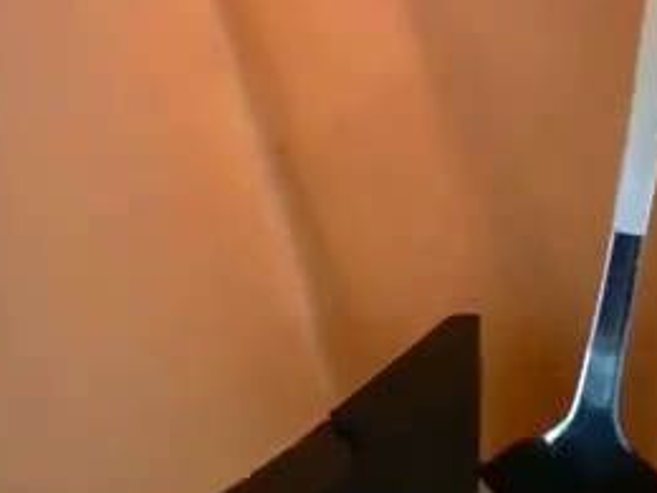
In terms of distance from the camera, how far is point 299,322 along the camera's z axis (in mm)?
123

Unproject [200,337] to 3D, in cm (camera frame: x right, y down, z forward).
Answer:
(-1.8, 1.3, 13.0)

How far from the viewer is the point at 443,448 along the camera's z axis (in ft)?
0.239

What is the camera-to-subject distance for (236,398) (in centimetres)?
12.9

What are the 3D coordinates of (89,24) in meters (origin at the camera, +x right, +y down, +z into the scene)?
(-0.034, -0.033, 0.131)

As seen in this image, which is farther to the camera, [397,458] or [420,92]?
[420,92]

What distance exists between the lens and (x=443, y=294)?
0.112m

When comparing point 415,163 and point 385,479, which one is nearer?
point 385,479

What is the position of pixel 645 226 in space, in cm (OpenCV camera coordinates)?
(4.0, -0.2, 9.9)

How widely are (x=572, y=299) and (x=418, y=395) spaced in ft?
0.115

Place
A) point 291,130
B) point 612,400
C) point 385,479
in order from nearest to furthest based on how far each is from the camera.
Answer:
point 385,479
point 612,400
point 291,130

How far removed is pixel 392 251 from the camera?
11.7 cm

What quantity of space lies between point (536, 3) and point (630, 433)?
2.29 inches

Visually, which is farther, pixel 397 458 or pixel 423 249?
pixel 423 249

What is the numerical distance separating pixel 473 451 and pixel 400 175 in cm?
4.0

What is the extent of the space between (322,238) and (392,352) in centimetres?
1.9

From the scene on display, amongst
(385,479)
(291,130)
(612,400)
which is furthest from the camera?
(291,130)

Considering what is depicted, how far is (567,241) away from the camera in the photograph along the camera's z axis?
0.104 meters

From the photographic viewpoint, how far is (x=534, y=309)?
10.7 cm

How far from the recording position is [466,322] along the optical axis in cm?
9.8

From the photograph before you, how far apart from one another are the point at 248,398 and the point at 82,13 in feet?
0.205

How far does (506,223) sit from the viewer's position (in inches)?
4.22

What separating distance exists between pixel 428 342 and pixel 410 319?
0.023 meters
